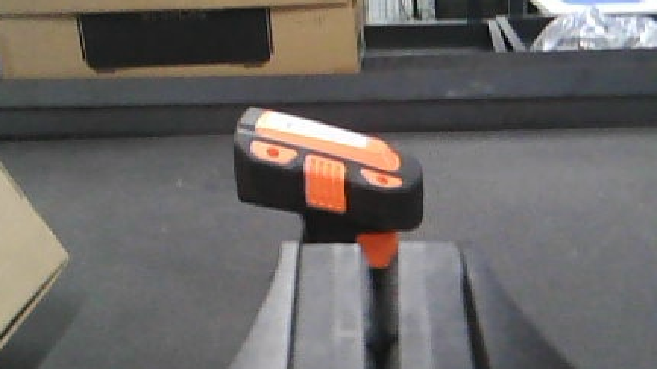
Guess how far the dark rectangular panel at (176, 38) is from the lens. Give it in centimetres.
99.9 centimetres
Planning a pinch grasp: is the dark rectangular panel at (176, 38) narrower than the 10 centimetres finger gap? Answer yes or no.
yes
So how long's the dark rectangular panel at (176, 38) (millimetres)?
250 millimetres
